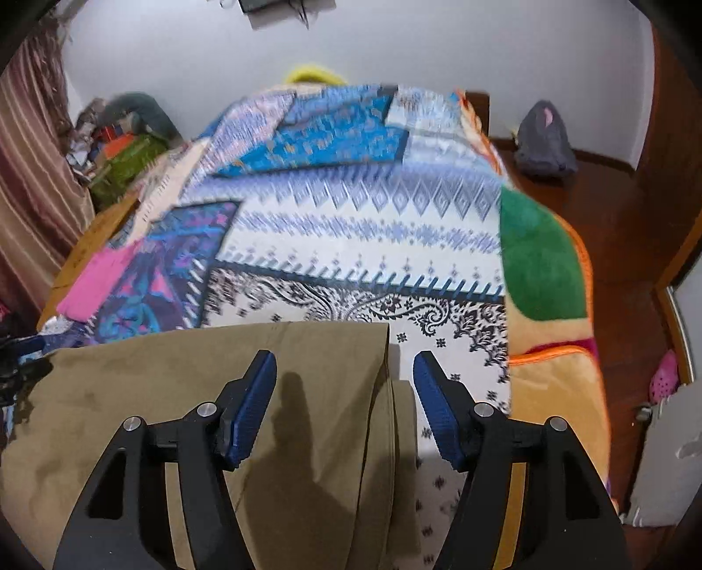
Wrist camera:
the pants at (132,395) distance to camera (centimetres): 14.6
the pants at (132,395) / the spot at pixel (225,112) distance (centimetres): 64.8
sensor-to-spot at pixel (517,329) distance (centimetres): 16.1
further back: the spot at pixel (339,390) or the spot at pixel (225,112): spot at pixel (225,112)
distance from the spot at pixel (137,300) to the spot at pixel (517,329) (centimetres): 32.7
